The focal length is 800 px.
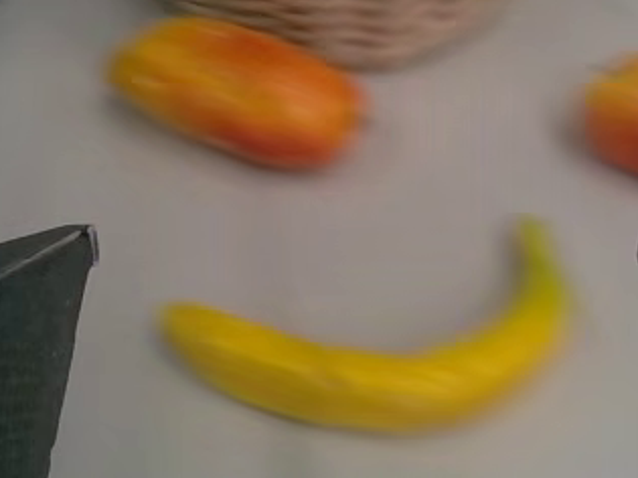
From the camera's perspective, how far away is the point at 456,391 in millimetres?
256

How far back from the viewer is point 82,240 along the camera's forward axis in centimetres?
9.7

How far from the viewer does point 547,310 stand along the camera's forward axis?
0.273 meters

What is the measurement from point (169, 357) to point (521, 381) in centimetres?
12.6

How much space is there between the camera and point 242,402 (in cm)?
28.8

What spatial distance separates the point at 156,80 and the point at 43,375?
0.248 meters

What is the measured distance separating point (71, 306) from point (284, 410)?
0.186 metres

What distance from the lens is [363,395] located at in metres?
0.258

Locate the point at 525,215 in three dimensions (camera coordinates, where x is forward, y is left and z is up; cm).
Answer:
(33.4, -8.6, 1.0)

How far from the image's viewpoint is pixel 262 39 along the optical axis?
0.321 m

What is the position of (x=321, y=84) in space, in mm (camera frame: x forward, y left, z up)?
(316, -1, 62)

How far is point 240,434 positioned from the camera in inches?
11.09

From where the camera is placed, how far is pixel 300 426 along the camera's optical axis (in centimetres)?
28.2

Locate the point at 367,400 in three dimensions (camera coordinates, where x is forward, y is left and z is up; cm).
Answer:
(25.8, -1.5, -5.1)

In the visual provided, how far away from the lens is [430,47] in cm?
37.3
